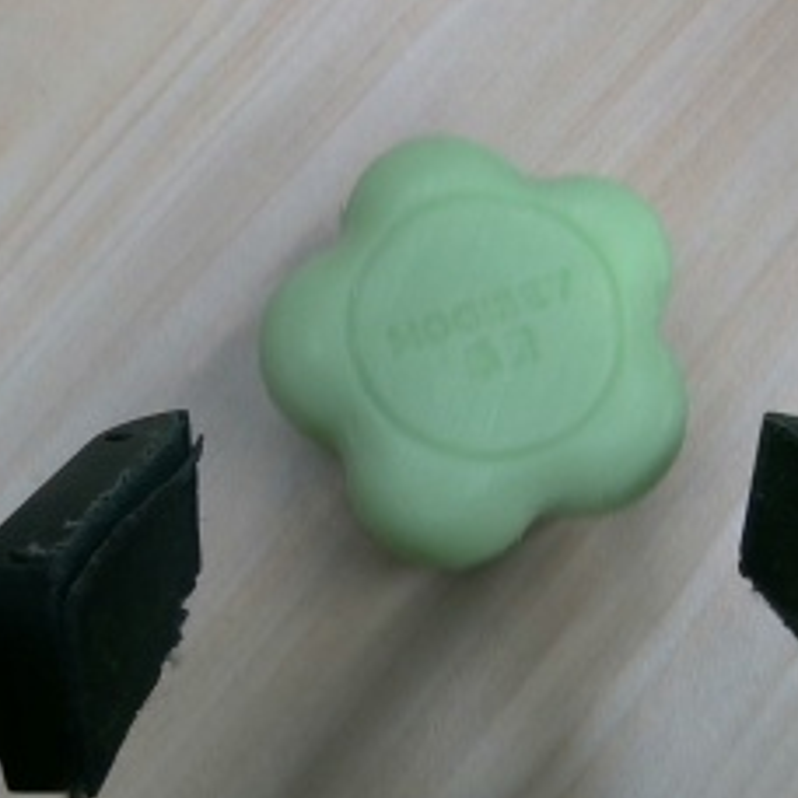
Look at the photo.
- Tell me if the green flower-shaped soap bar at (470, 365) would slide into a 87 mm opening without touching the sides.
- Yes
